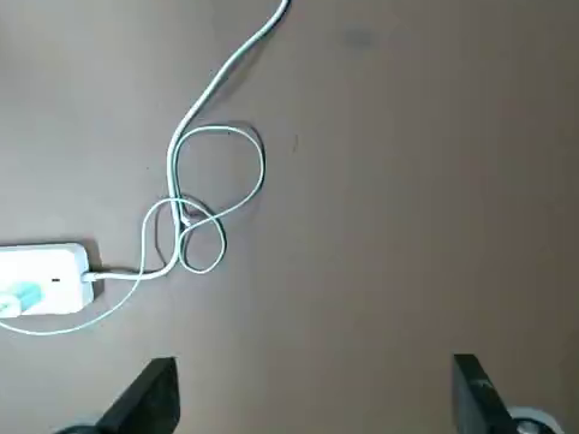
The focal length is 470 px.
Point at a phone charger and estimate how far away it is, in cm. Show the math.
Position in the image: (24, 279)
Edges: (22, 245), (27, 313)
Span in pixels = sqrt((27 - 22)^2 + (313 - 245)^2) = 68 px
Actual span: about 8.8 cm
Depth = focal length * actual span / span in pixels = 470 * 8.8 / 68 = 60.8 cm
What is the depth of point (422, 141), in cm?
58.7
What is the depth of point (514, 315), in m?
0.629
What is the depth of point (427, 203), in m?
0.602
